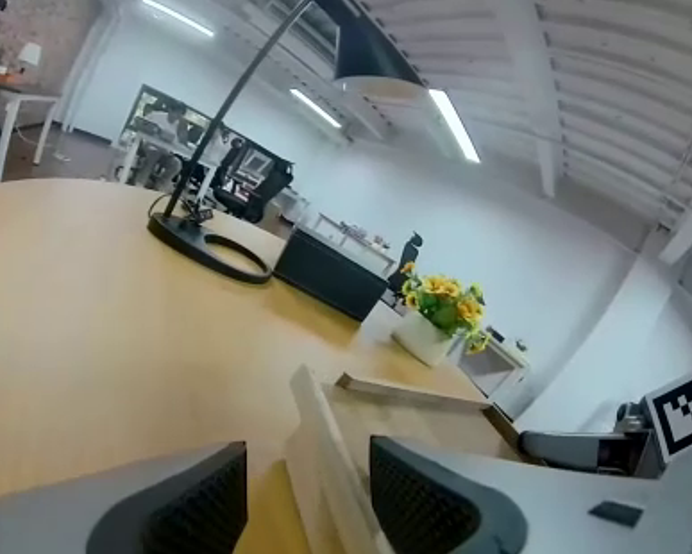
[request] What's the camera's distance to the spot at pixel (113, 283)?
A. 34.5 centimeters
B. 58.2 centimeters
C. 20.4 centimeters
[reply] C. 20.4 centimeters
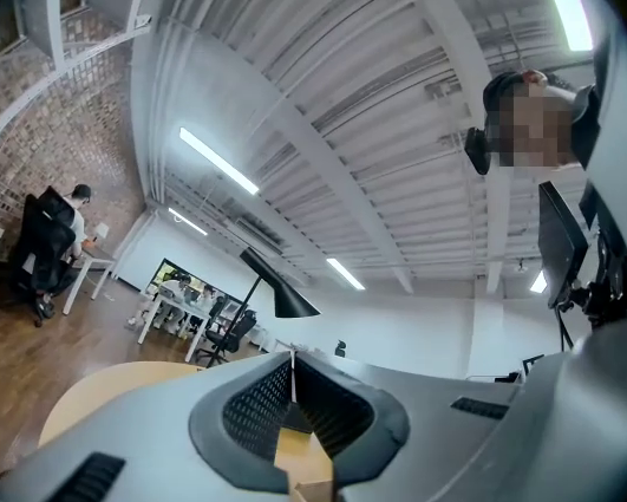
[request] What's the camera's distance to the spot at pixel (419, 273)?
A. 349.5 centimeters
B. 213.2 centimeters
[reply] A. 349.5 centimeters
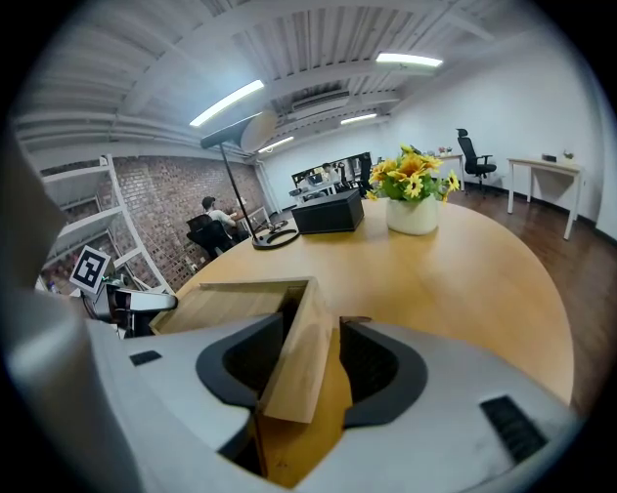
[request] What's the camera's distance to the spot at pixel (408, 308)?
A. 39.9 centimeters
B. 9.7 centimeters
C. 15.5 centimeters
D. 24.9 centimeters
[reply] C. 15.5 centimeters
